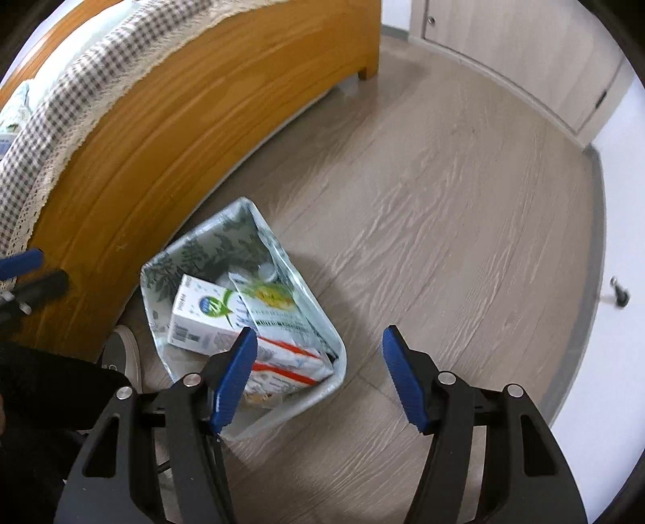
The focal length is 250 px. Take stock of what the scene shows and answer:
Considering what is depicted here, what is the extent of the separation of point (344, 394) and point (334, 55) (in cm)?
74.7

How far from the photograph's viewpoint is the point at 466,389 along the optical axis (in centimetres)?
6.7

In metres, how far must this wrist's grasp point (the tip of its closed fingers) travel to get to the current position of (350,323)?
0.311

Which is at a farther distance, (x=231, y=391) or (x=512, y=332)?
(x=512, y=332)

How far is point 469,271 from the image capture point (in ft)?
1.408

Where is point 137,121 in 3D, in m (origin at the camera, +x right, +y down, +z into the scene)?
(-0.265, -0.211, 0.237)

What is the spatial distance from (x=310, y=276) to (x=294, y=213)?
138 millimetres

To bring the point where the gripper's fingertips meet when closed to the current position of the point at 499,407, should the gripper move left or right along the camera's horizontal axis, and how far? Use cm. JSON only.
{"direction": "right", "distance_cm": 6.2}

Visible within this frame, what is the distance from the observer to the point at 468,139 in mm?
521

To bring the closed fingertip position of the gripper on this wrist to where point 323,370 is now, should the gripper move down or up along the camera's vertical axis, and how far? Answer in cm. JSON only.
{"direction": "down", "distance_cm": 8.9}

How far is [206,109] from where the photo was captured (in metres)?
0.326

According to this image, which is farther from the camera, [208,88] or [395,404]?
[395,404]

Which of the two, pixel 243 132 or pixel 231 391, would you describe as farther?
pixel 243 132

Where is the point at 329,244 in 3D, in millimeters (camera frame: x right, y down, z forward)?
(17, -43, 475)

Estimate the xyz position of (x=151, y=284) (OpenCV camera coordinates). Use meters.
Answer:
(-0.246, 0.025, 0.300)

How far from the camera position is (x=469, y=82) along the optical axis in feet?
1.985

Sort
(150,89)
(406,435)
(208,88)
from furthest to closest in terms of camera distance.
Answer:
(406,435) → (208,88) → (150,89)

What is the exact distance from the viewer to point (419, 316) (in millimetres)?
419

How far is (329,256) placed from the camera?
0.468m

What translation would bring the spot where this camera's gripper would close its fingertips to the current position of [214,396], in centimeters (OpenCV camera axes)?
(-3.7, 0.7, -6.0)

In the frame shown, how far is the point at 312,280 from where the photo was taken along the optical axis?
1.504 feet

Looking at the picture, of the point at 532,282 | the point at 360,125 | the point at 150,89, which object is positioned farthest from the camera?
the point at 360,125

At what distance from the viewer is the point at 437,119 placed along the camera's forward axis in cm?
55.0

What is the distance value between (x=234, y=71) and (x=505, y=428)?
0.509 meters

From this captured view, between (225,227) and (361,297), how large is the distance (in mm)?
262

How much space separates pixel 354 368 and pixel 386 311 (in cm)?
11.5

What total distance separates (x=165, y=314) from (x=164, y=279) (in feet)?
0.204
